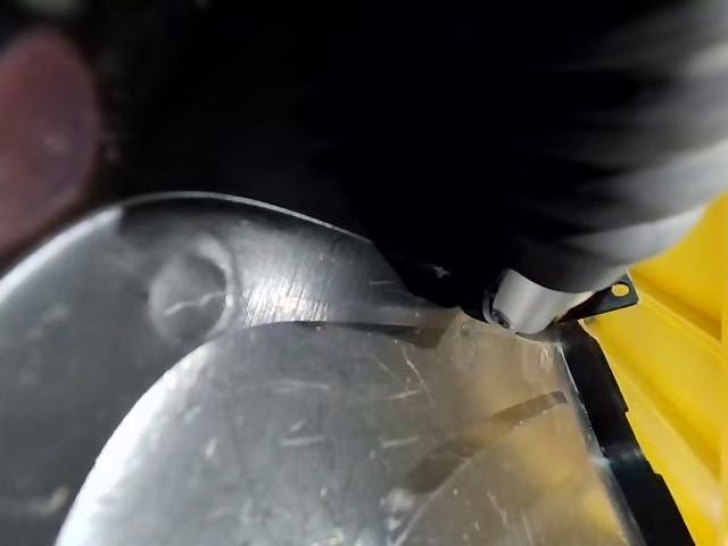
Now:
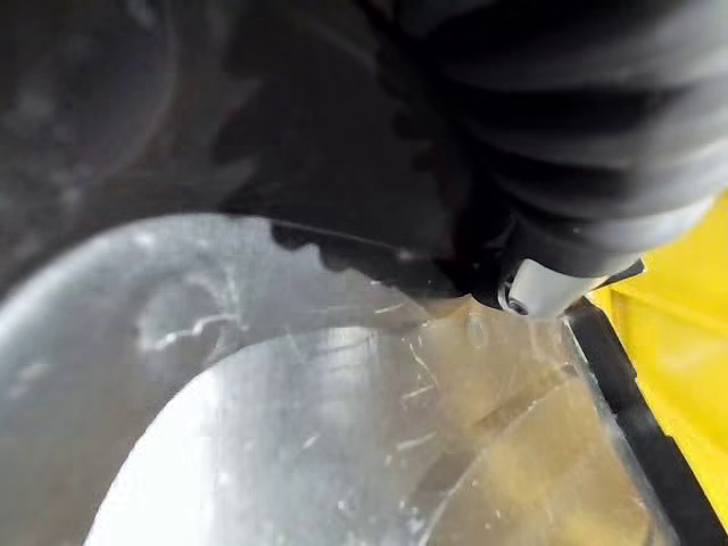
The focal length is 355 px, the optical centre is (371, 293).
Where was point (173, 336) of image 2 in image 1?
moved
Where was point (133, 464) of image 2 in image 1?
moved
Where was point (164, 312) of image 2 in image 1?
moved
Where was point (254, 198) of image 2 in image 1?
moved
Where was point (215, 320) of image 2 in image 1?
moved
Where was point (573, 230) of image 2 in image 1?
on the gripper
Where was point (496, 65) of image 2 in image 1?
on the gripper
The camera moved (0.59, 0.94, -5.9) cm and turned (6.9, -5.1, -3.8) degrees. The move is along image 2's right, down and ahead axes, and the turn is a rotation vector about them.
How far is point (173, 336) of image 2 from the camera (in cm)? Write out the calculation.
Match in image 1: it moved, so can't triangulate
Estimated depth ≈ 8.4 cm
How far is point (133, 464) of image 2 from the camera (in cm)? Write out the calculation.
Match in image 1: it moved, so can't triangulate
Estimated depth ≈ 7.5 cm
